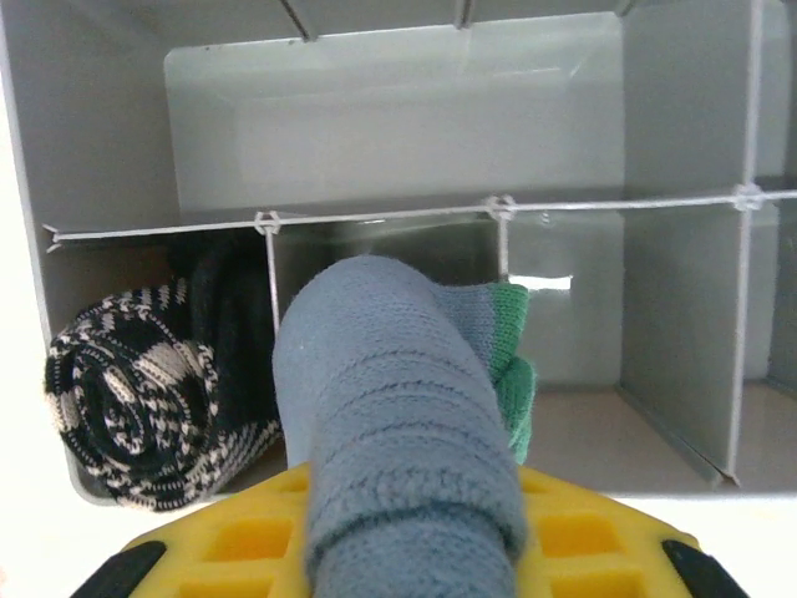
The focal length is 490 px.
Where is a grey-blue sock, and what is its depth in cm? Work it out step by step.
Pixel: (389, 386)
Edge pixels: (311, 448), (500, 415)
Size in the image = √((500 - 311)² + (448 - 415)²) = 192 px
Physical size ≈ 2.9 cm
Depth = focal length · physical size / size in the image = 490 · 2.9 / 192 = 7.4 cm
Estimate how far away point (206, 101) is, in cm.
19.9
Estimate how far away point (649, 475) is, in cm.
14.2
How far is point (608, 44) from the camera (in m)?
0.187
